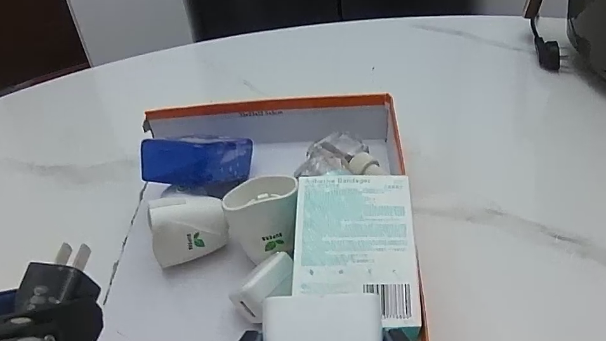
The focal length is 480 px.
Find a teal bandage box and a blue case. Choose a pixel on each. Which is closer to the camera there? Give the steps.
Teal bandage box: pixel (356, 237), depth ≈ 27.0 cm
Blue case: pixel (196, 159), depth ≈ 33.2 cm
Comparison: 27.0 < 33.2
Answer: teal bandage box
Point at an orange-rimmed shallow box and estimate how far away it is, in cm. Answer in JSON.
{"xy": [392, 140], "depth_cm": 38.2}
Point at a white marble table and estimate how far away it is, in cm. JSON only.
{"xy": [572, 259], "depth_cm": 32.6}
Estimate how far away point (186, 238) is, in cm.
32.7
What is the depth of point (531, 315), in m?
0.300
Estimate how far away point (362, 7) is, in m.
1.332
